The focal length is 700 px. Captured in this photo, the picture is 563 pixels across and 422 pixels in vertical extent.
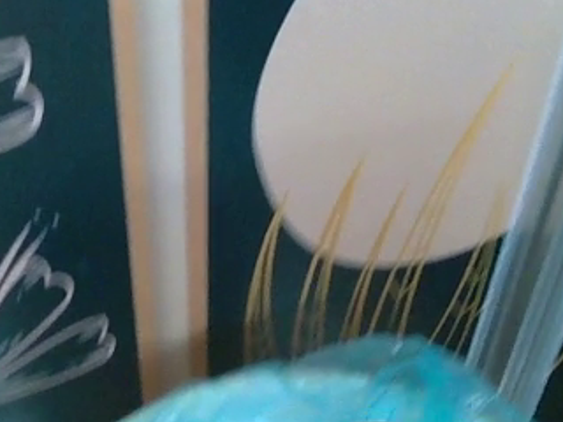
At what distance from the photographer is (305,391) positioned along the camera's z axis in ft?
1.09

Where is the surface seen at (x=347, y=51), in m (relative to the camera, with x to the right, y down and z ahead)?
(0.032, -0.079, 0.349)

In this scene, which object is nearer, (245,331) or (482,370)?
(245,331)

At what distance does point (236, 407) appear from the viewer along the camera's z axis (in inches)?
12.89

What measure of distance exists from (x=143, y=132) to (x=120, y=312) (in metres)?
0.11

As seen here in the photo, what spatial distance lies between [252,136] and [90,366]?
0.554 ft

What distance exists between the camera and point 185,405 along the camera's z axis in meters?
0.32

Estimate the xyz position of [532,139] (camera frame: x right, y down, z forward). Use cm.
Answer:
(15.2, -4.4, 43.6)

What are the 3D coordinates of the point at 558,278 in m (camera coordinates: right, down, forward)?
(0.183, 0.045, 0.474)

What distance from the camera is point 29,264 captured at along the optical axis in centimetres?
34.6

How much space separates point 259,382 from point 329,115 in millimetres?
141

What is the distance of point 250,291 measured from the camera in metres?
0.42

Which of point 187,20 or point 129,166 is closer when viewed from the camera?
point 187,20

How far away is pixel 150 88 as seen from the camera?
31.8cm

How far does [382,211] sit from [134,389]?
0.19 m

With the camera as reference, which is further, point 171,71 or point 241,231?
point 241,231

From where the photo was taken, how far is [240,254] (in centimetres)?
39.6

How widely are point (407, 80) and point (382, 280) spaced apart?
14.1 cm

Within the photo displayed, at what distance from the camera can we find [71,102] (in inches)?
12.07

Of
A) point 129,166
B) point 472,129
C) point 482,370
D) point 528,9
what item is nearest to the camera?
point 129,166

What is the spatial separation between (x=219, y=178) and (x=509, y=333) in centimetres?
27.0

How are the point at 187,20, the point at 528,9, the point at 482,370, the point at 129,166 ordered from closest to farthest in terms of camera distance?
the point at 187,20
the point at 129,166
the point at 528,9
the point at 482,370

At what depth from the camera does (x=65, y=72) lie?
298 millimetres
